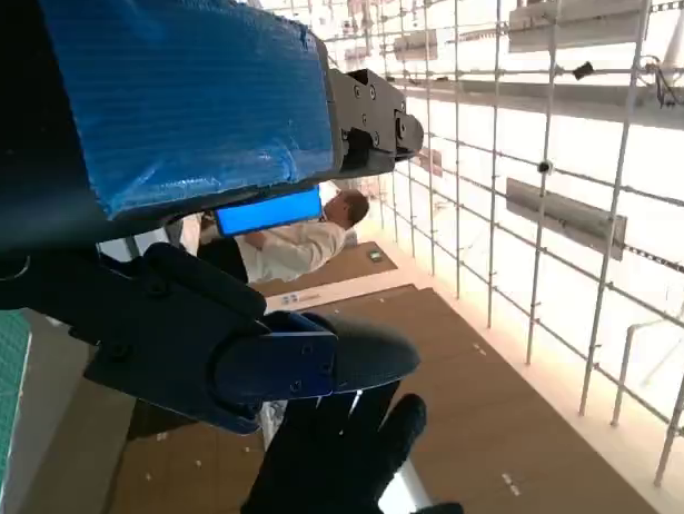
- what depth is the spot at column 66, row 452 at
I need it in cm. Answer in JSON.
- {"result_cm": 209.4}
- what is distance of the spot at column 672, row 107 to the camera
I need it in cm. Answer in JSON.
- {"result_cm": 195.5}
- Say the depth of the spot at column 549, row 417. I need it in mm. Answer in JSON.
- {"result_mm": 2534}
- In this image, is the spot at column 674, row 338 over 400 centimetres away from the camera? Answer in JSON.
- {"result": false}
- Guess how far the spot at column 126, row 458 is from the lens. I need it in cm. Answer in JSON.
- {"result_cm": 247.2}
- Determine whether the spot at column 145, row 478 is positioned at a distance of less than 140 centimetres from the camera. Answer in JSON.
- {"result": false}
